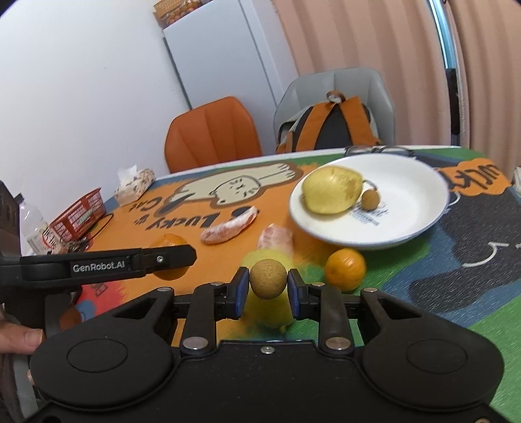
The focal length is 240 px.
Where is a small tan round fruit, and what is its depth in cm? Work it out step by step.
Position in the image: (268, 275)
Edges: (268, 258), (268, 299)
Size in the image = 299 - 258 = 41 px
True size ≈ 2.3 cm
Depth = focal length * true size / size in the image = 240 * 2.3 / 41 = 13.5 cm
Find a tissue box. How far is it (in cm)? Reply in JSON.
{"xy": [131, 193], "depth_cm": 64.1}
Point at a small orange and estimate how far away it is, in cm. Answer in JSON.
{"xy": [344, 269], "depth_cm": 20.4}
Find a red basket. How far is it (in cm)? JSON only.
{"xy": [75, 222], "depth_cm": 55.7}
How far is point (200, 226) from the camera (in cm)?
41.1
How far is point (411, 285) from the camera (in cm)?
19.7
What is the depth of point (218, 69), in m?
1.052
